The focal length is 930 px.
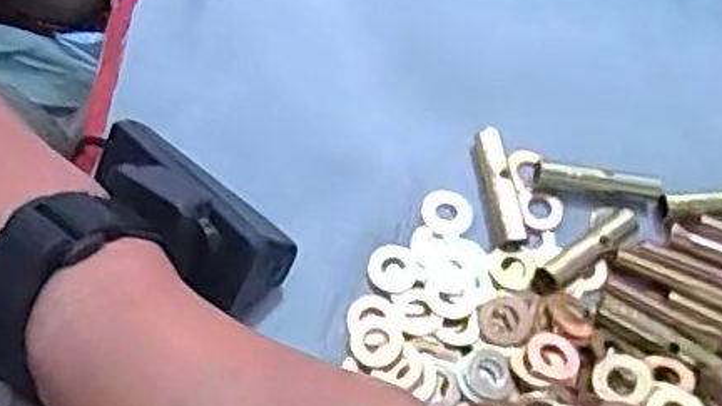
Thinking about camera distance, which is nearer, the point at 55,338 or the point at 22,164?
the point at 55,338

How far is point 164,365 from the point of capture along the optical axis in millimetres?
216

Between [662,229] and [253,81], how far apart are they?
0.152 m

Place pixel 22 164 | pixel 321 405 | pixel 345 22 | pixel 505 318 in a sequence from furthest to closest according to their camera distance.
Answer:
pixel 345 22
pixel 505 318
pixel 22 164
pixel 321 405

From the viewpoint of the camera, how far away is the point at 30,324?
0.757ft

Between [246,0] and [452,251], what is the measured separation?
118 millimetres

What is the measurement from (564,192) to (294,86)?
0.335 feet

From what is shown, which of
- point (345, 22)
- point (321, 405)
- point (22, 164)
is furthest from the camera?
point (345, 22)

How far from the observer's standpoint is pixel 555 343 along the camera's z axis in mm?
307

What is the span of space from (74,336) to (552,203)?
18.1 centimetres

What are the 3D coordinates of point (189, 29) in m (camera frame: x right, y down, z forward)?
(-0.063, -0.064, 0.334)

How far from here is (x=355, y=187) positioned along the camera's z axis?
1.074 ft

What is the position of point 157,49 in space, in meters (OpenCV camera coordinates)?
(-0.074, -0.056, 0.330)

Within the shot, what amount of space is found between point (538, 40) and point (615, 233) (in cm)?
8.3

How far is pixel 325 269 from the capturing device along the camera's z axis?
31.3 centimetres

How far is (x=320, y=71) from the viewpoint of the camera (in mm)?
341

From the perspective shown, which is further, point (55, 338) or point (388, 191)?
point (388, 191)

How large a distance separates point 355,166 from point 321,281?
0.045 m

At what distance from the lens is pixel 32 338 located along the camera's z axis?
0.230m

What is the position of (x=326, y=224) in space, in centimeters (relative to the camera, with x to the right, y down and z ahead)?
(-1.2, 0.7, 32.0)

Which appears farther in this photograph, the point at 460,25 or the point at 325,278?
the point at 460,25

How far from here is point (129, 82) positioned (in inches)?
12.80

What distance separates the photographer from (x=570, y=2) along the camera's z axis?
37.7cm
